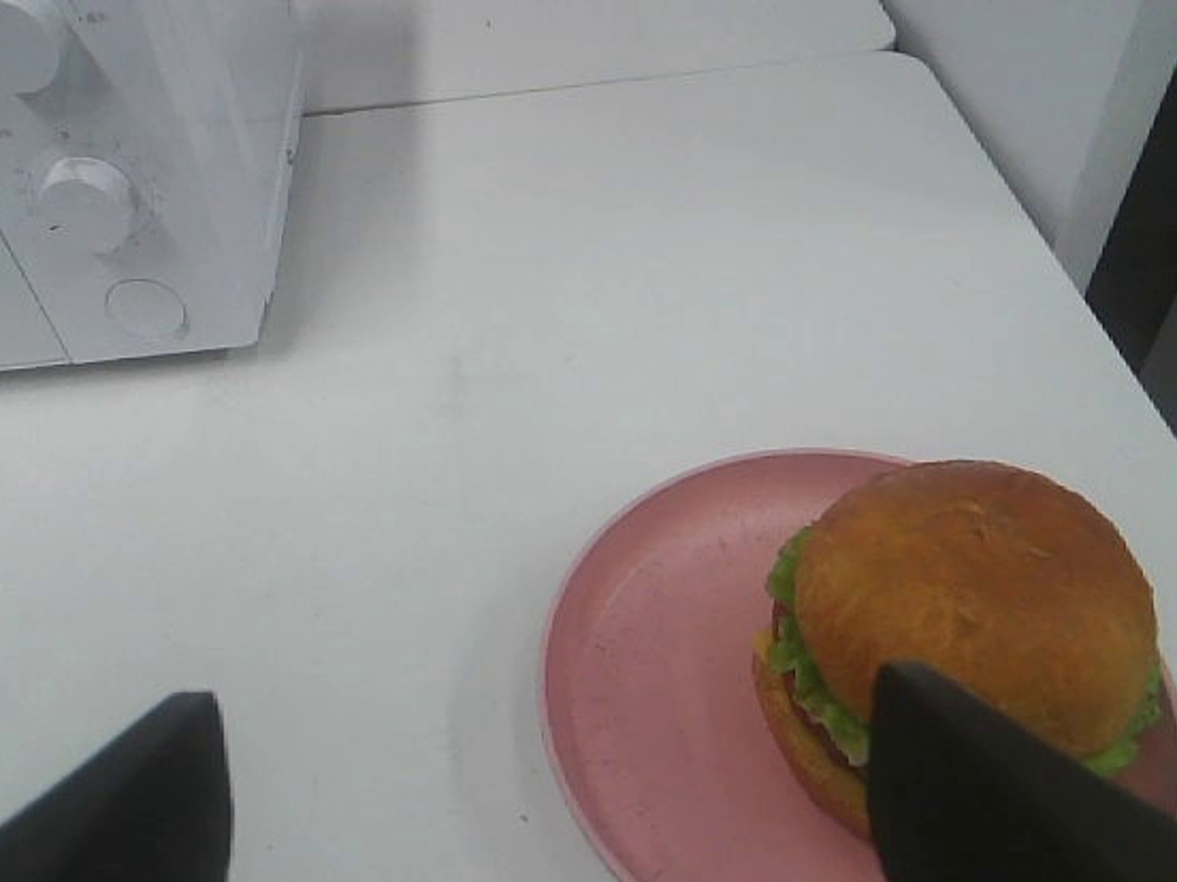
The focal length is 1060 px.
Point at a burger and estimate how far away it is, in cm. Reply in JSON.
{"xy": [971, 606], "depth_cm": 26.4}
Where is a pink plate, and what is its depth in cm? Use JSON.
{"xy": [662, 725], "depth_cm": 37.8}
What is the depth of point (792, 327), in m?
0.531
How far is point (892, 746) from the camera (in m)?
0.114
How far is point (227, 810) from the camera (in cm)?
11.8
